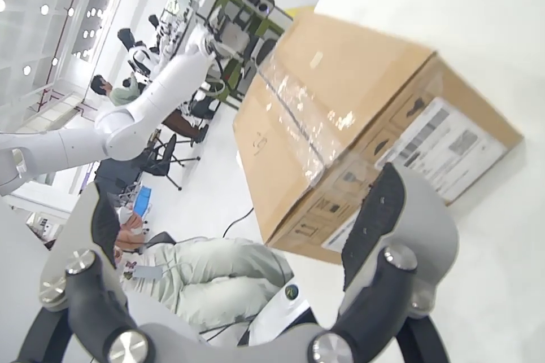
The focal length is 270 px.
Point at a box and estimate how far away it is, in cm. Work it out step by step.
Position in the image: (342, 100)
Endpoints: (261, 233), (434, 52)
Apparent span = √((434 - 261)² + (233 - 52)²) = 250 px
Physical span ≈ 23.6 cm
Depth = focal length × physical span / apparent span = 270 × 23.6 / 250 = 25.5 cm
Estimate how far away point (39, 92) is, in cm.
571.2
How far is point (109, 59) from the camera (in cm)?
578.9
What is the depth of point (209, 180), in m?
2.877
